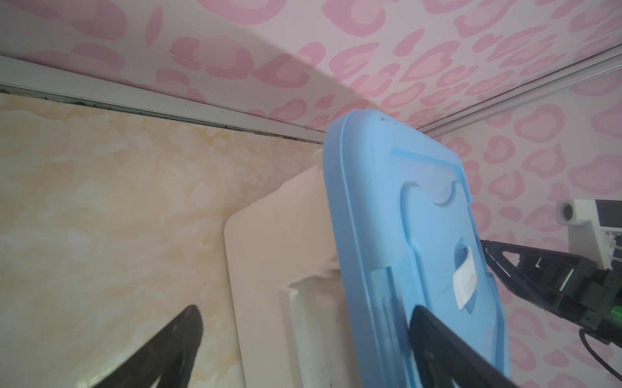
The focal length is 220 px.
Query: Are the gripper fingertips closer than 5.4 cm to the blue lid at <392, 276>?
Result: yes
